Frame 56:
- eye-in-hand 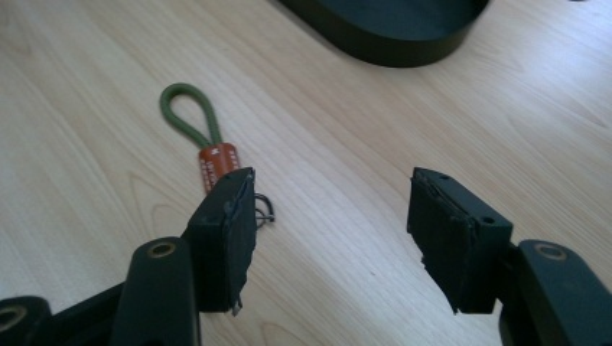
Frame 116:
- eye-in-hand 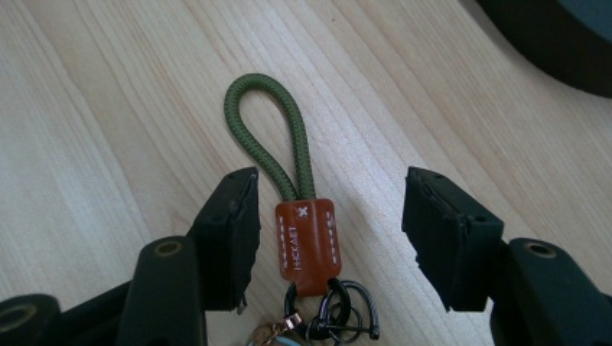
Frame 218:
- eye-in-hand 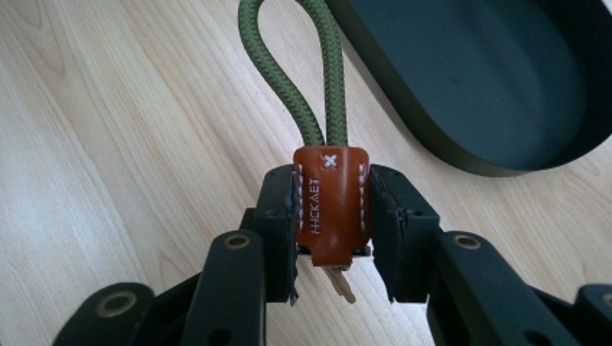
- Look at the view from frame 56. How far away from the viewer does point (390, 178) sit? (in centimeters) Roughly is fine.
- Approx. 22 cm
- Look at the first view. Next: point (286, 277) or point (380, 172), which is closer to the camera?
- Point (286, 277)
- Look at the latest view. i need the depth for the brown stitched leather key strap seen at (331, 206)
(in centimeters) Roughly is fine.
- Approx. 10 cm
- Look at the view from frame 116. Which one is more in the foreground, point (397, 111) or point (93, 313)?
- Point (93, 313)
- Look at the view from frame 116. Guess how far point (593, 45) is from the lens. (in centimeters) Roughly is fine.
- Approx. 13 cm
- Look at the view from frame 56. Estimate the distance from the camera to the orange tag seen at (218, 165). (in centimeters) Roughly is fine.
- Approx. 20 cm
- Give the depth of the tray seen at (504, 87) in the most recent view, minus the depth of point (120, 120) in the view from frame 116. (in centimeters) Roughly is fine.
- 8 cm
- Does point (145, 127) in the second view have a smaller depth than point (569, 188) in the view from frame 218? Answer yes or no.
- Yes
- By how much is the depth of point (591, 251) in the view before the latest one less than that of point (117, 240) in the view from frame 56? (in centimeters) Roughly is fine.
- 5 cm
